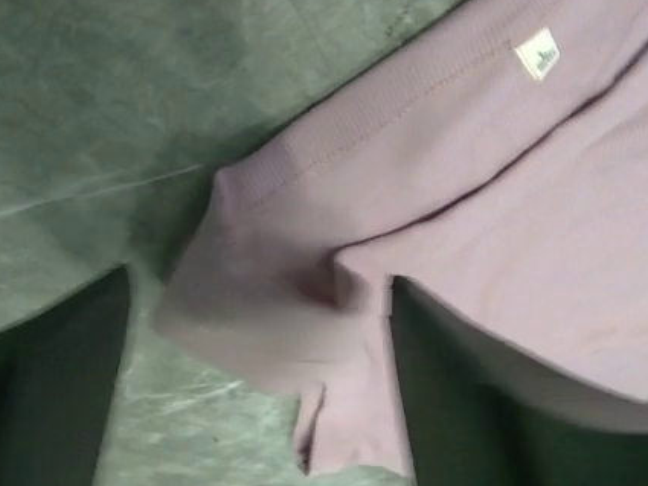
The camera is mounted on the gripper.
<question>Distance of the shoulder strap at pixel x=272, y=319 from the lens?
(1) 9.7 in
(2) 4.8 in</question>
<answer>1</answer>
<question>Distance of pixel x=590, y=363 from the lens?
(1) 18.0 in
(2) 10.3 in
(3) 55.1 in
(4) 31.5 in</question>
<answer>1</answer>
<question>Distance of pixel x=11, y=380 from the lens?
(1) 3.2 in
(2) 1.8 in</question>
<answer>1</answer>
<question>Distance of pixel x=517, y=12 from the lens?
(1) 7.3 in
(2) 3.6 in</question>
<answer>1</answer>
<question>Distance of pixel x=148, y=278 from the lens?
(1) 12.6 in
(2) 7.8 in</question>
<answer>2</answer>
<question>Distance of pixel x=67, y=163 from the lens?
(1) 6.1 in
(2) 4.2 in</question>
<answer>1</answer>
